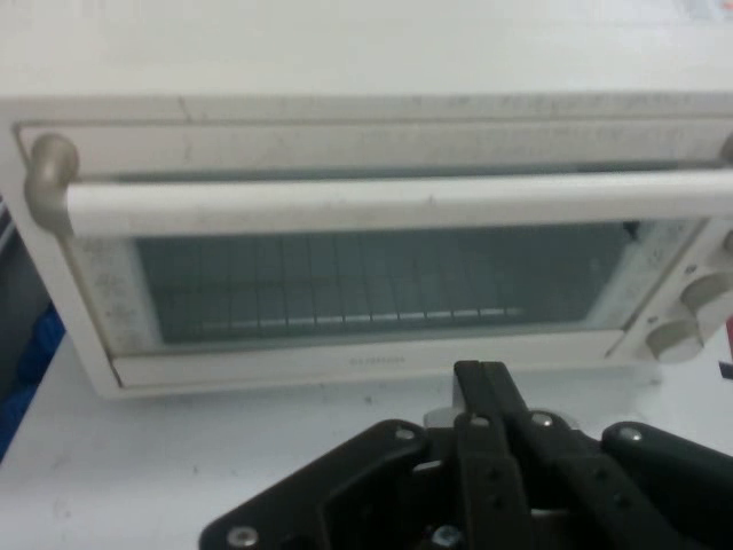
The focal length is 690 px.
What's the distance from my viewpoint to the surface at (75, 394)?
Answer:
It's about 57.1 cm away.
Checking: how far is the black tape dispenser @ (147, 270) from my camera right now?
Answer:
I don't see any black tape dispenser in this image.
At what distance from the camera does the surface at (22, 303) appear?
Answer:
Somewhere near 81.6 cm.
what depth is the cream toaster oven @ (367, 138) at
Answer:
35.2 cm or so.
